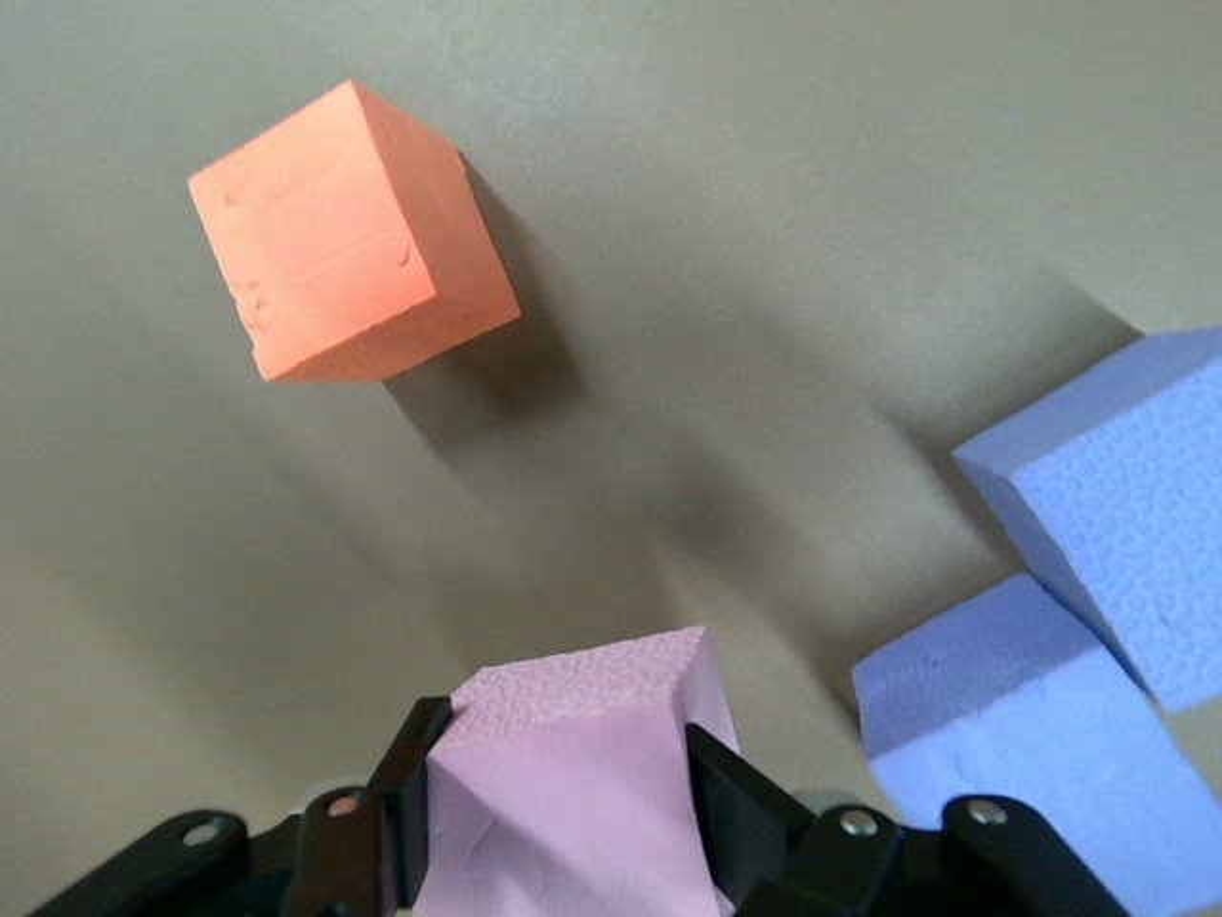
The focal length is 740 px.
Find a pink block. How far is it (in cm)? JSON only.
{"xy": [562, 812], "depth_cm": 12.6}
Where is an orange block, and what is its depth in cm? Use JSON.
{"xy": [346, 230], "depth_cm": 19.6}
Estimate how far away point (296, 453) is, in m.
0.27
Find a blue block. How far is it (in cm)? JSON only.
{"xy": [999, 698], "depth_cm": 16.1}
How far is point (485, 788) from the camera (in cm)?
12.9
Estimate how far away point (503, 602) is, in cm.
25.6
